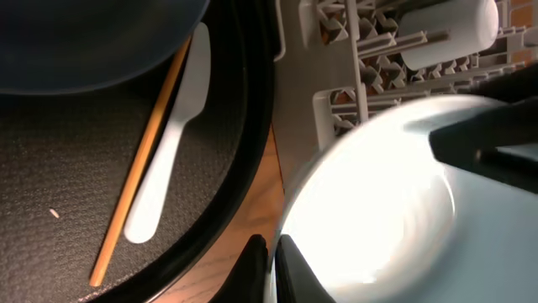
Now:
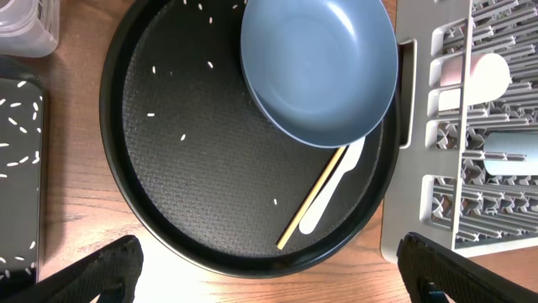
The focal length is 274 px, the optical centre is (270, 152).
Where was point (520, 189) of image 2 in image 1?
[448, 80]
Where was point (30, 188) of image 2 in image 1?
out of view
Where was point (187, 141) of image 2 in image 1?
out of view
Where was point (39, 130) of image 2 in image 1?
out of view
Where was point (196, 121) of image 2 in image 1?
out of view
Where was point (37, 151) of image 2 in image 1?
out of view
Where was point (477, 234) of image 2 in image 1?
hidden
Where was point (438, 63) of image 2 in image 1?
out of view
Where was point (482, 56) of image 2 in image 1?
out of view
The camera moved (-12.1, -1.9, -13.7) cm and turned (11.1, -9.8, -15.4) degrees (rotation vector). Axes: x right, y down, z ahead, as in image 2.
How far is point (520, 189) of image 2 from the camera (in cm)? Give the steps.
Same point in image 1: (448, 80)
Lens distortion: small
Corrected for the turn = (448, 80) rotated by (-11.1, 9.8, 15.4) degrees = (527, 190)
Shift in x = 527 − 520 = 7 px, too small to triangulate
Depth by eye ≈ 45.1 cm
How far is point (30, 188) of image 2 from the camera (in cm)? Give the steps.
Same point in image 1: out of view, so can't triangulate
Depth by eye ≈ 22.4 cm
